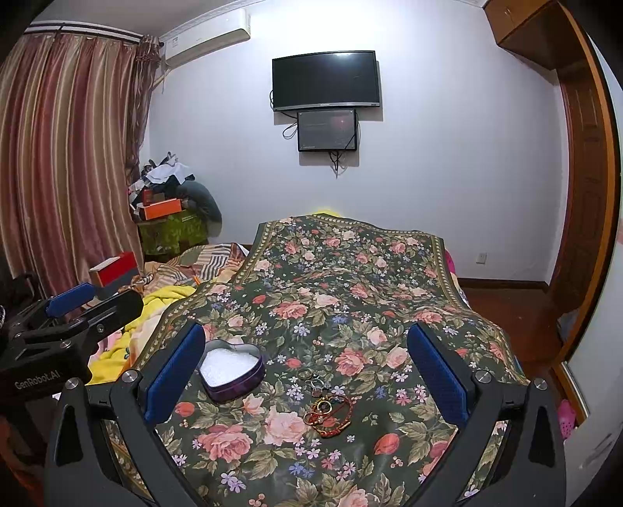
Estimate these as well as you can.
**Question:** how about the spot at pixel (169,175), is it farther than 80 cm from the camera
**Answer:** yes

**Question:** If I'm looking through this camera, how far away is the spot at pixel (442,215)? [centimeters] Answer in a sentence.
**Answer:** The spot at pixel (442,215) has a depth from the camera of 148.4 cm.

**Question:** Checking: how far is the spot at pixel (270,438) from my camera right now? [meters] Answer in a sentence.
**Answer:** Seen from the camera, the spot at pixel (270,438) lies at a depth of 0.224 m.

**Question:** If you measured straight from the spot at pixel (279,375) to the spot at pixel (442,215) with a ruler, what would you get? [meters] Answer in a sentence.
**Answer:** The estimated distance from the spot at pixel (442,215) to the spot at pixel (279,375) is 1.614 m.

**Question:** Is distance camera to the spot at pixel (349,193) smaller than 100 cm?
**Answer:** no

